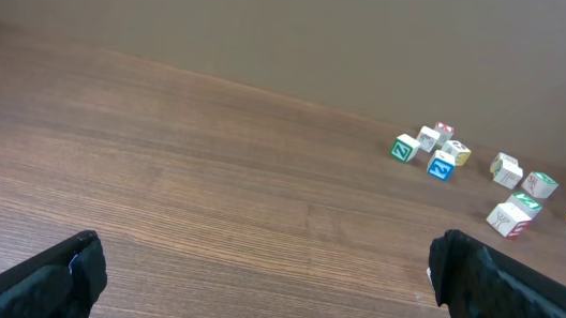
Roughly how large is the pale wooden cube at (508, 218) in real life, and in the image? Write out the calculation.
True span ≈ 3.8 cm
Edge pixels: (498, 231), (517, 208)
Apparent span = √((517 − 498)² + (231 − 208)²) = 30 px
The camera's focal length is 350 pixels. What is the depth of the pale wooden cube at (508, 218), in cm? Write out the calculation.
Distance from the camera = focal length × true span / apparent span = 350 × 3.8 / 30 = 44.3 cm
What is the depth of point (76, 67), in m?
0.521
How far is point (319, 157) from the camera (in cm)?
48.2
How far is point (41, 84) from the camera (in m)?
0.458
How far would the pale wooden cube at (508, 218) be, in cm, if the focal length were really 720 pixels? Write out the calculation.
Distance from the camera = focal length × true span / apparent span = 720 × 3.8 / 30 = 91.2 cm
